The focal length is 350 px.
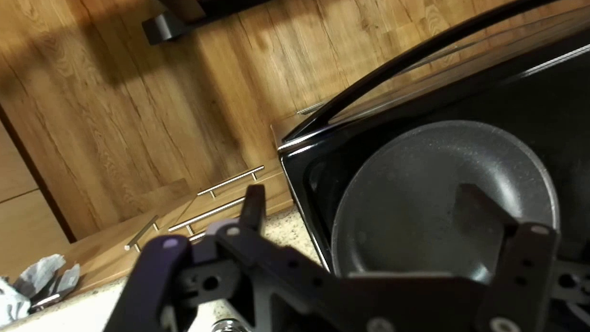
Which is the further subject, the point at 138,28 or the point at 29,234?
the point at 138,28

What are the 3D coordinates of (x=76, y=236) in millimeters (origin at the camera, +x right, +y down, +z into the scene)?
(-808, 262, 1303)

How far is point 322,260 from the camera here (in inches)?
18.08

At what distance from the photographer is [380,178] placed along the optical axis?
0.424 metres

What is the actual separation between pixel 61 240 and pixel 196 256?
53.06 inches

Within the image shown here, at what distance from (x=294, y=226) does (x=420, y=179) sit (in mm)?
184

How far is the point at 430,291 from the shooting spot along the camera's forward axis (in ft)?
0.299

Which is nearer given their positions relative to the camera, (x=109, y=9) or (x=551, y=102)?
(x=551, y=102)

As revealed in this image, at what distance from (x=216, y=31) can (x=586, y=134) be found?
1.104 metres

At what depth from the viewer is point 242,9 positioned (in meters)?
1.165

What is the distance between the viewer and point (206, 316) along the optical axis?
0.507 meters

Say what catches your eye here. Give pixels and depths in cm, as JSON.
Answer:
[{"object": "black frying pan", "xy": [418, 198], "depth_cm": 44.1}, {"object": "wooden floor", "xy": [189, 112], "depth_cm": 127.6}, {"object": "stove", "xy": [528, 103], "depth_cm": 45.7}]

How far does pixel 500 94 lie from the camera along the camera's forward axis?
1.477 feet

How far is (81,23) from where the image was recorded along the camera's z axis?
3.944 ft

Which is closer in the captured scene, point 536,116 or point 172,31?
point 536,116

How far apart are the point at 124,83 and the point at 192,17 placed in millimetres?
373

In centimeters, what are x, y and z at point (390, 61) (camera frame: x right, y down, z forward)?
(13.8, -15.0, 50.4)

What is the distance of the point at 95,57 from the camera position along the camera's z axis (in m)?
1.224
